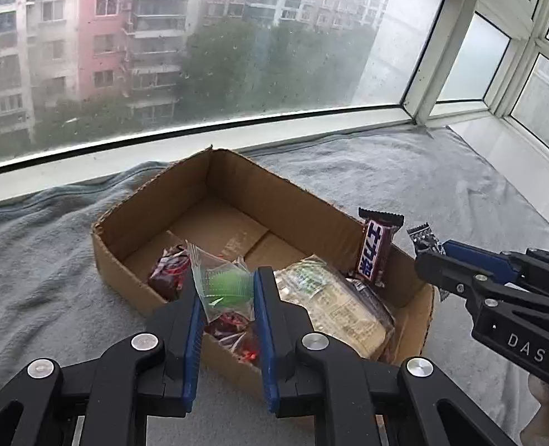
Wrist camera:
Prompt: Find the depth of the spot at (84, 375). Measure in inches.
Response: 2.6 in

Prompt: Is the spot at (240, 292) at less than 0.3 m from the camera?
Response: Yes

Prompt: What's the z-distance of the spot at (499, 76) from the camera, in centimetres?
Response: 99.3 cm

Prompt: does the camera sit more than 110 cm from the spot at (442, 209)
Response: No

